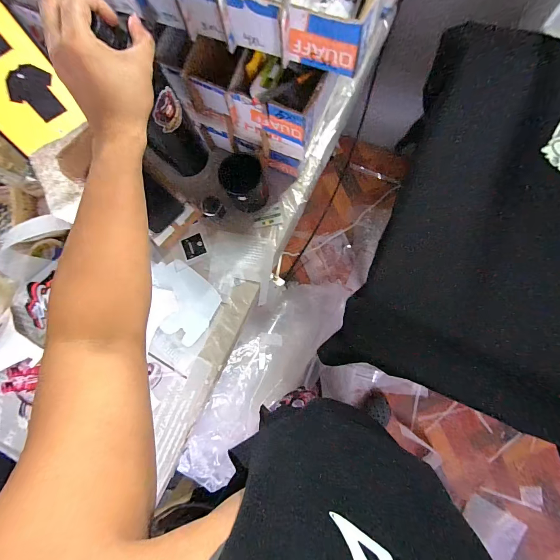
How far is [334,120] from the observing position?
65.3 cm

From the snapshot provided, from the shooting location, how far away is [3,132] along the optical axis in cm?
54.6

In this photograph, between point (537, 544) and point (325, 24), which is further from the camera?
point (537, 544)

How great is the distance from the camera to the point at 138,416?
0.801 feet

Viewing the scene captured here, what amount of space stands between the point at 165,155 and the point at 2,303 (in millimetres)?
506

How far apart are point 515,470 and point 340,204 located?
1.344m

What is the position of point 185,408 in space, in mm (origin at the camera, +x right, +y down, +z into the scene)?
(-188, 254, 604)

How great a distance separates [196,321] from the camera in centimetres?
62.3

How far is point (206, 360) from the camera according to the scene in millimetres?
609

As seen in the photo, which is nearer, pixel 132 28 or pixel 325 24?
pixel 132 28

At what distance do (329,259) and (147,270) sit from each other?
1167 millimetres

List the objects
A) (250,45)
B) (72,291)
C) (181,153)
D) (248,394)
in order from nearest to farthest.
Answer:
(72,291) < (250,45) < (181,153) < (248,394)

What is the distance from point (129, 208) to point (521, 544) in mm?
1851

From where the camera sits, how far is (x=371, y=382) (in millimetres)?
1339

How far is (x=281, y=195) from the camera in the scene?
63.7 centimetres

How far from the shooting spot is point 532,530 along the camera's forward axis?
1.216 meters

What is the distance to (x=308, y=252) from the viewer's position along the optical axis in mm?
1411

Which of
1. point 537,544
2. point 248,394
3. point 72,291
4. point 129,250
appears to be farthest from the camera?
point 537,544

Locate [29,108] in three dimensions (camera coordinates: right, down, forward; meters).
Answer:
(-0.448, -0.306, 0.544)

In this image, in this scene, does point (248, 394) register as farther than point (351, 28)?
Yes

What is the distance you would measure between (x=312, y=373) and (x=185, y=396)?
0.577m

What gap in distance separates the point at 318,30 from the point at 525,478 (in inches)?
67.13

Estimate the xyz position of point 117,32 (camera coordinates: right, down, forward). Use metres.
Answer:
(-0.163, -0.248, 0.306)
